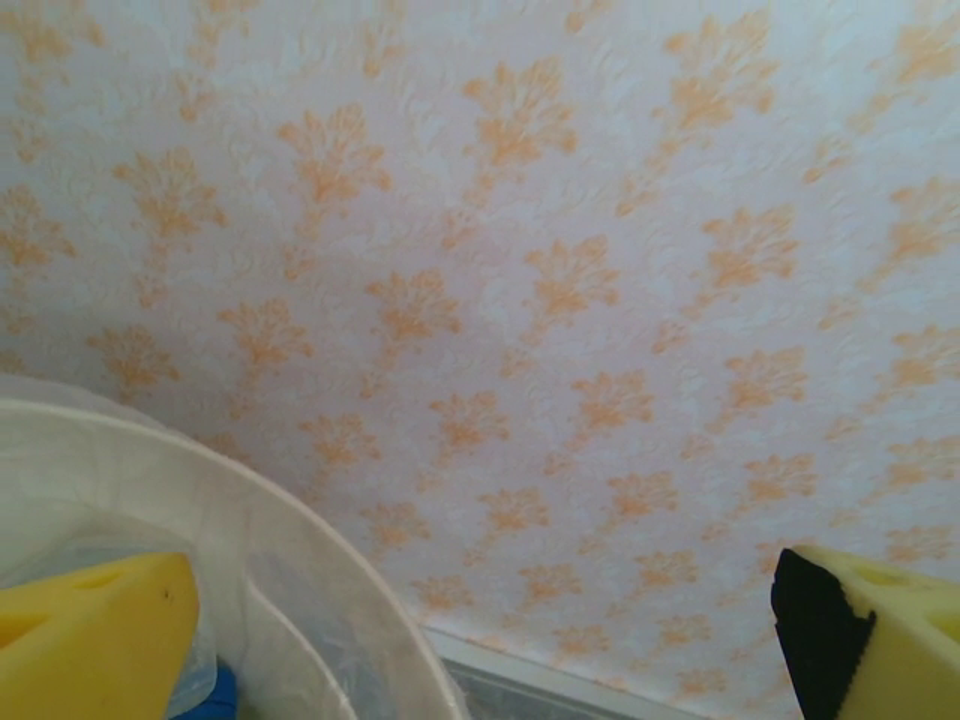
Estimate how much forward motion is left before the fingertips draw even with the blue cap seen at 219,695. 8.0 centimetres along the approach axis.
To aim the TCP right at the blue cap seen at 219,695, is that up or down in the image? Down in the wrist-cam view.
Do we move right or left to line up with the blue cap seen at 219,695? My answer: left.
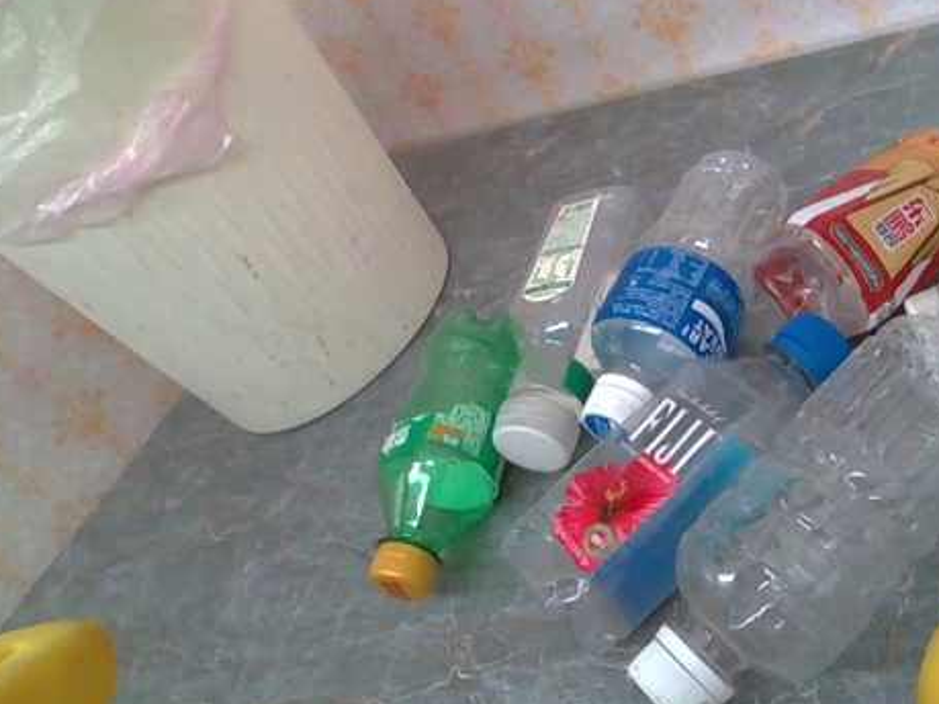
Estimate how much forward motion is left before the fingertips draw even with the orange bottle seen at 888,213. 25.0 centimetres along the approach axis.
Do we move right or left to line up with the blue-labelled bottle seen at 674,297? My answer: right.
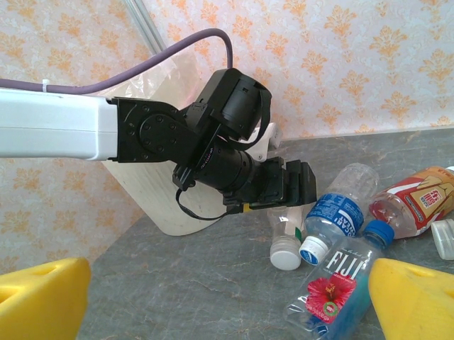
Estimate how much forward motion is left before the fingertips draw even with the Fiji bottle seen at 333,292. 11.9 centimetres along the approach axis.
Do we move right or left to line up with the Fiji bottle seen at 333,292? My answer: right.
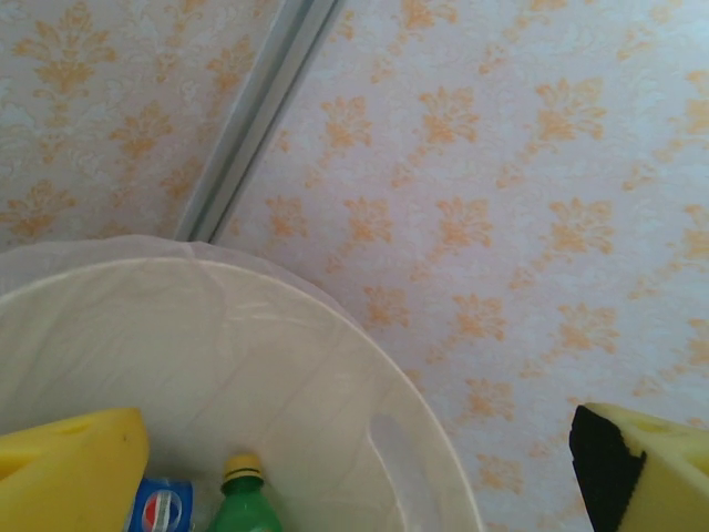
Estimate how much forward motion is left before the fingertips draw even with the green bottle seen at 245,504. 13.5 centimetres along the approach axis.
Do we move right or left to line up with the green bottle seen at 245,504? My answer: left.
